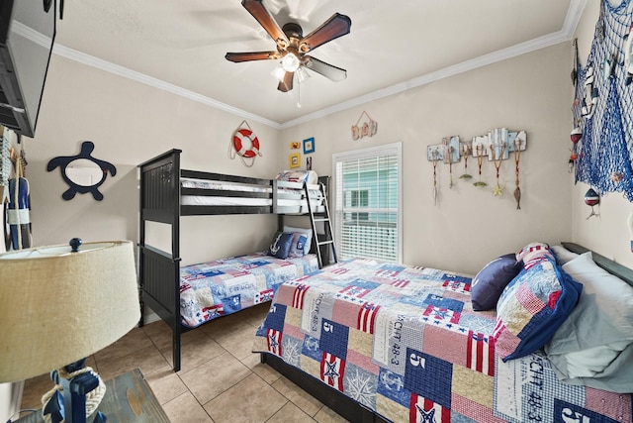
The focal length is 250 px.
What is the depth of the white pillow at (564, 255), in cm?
172.5
